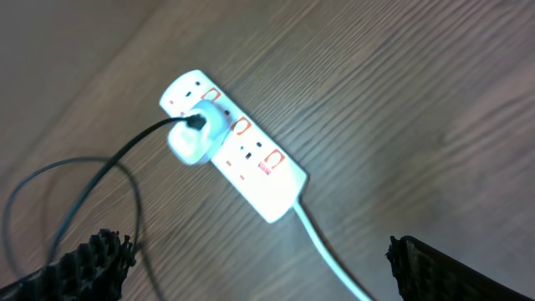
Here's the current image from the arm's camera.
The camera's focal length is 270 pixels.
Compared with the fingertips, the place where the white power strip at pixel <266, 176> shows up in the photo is higher.
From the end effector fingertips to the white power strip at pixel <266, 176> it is 20.6 centimeters.
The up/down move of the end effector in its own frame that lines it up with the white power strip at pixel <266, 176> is 8.1 centimeters down.
